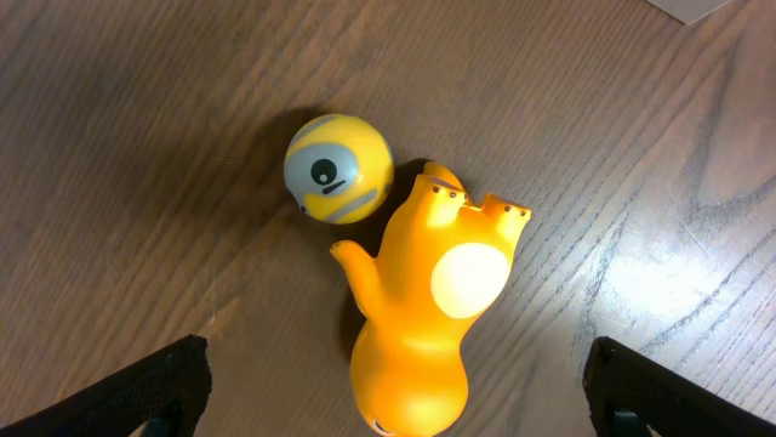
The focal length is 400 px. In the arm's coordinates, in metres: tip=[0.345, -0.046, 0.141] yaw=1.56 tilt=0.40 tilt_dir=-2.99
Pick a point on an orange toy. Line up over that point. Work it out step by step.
Orange toy: pixel (432, 281)
Spot straight below the gripper: (402, 280)
Error right in the image ≈ 0.014 m
Error up in the image ≈ 0.001 m
Image right, in the arm's axes = (cos(yaw), sin(yaw)) = (cos(1.56), sin(1.56)) = (0.011, 1.000)
Image up, in the arm's axes = (-sin(yaw), cos(yaw)) = (-1.000, 0.011)
Move = error right · image right + error up · image up = 0.014 · (0.011, 1.000) + 0.001 · (-1.000, 0.011) = (-0.001, 0.014) m
Goal = tip + move = (0.345, -0.046) + (-0.001, 0.014) = (0.344, -0.032) m
Distance to move = √((-0.001)² + 0.014²) = 0.014 m
Lined up already (within 0.02 m)? 0.014 < 0.02, so yes
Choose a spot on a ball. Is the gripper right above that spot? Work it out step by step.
Ball: pixel (337, 168)
Spot straight below the gripper: (402, 280)
Error right in the image ≈ -0.032 m
Error up in the image ≈ 0.052 m
Image right, in the arm's axes = (cos(yaw), sin(yaw)) = (cos(1.56), sin(1.56)) = (0.011, 1.000)
Image up, in the arm's axes = (-sin(yaw), cos(yaw)) = (-1.000, 0.011)
Move = error right · image right + error up · image up = -0.032 · (0.011, 1.000) + 0.052 · (-1.000, 0.011) = (-0.052, -0.031) m
Goal = tip + move = (0.345, -0.046) + (-0.052, -0.031) = (0.293, -0.077) m
Distance to move = √((-0.052)² + (-0.031)²) = 0.061 m
Lined up (within 0.02 m)? 0.061 ≥ 0.02, so no
